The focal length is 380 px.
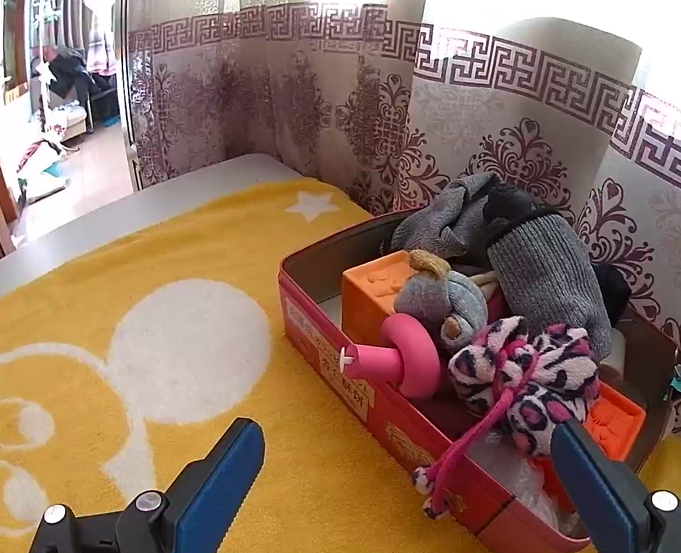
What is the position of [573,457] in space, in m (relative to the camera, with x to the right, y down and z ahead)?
(0.060, 0.047, 0.077)

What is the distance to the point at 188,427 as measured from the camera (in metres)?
0.215

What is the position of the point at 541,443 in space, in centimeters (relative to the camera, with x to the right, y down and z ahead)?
(7.5, 6.4, 12.0)

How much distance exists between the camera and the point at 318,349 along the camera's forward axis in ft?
0.748

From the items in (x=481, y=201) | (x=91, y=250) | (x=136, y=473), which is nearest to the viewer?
(x=136, y=473)

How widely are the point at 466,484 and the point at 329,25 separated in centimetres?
45.7

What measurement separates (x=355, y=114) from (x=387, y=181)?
10.2 cm

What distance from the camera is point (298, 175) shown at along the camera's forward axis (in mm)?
531

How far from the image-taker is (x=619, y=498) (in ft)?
0.178

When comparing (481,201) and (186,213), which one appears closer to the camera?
(481,201)

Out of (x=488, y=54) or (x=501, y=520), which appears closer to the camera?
(x=501, y=520)

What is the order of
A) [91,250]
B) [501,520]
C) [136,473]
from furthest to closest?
1. [91,250]
2. [136,473]
3. [501,520]

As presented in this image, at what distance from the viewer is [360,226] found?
0.957ft

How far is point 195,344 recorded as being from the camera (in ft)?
0.891

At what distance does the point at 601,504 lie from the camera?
59mm

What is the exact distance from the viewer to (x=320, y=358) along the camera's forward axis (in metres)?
0.234

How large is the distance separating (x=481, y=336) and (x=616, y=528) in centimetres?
11.0

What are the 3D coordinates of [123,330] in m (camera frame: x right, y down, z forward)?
(-0.189, 0.040, 0.285)

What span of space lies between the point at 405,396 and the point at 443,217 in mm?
118

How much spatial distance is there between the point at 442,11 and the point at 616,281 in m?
0.238

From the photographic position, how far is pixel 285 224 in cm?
40.9

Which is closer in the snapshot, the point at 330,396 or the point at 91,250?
the point at 330,396

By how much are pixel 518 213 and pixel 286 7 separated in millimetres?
377
